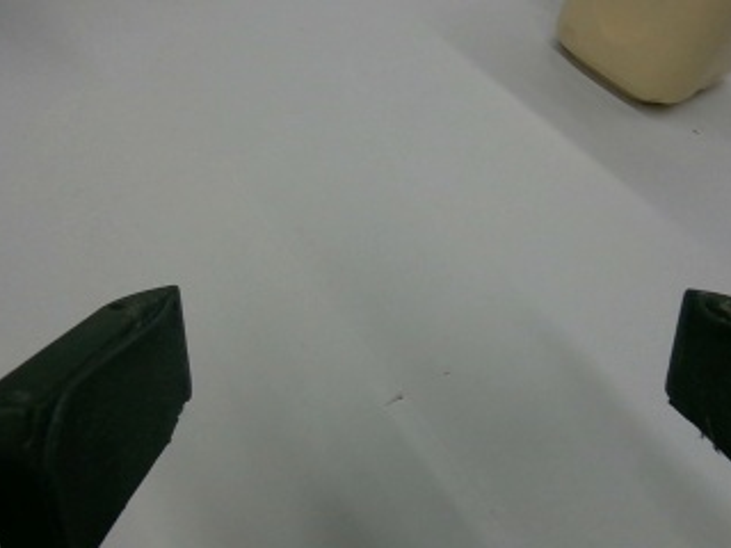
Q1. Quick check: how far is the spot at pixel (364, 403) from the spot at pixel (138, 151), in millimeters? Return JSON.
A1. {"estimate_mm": 140}

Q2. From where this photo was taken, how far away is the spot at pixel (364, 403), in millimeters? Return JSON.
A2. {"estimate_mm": 154}

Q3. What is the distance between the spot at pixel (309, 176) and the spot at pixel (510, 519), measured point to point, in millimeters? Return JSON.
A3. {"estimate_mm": 143}

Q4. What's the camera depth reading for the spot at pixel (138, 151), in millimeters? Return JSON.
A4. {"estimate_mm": 207}

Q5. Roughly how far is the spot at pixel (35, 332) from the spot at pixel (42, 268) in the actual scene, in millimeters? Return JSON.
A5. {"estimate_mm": 25}

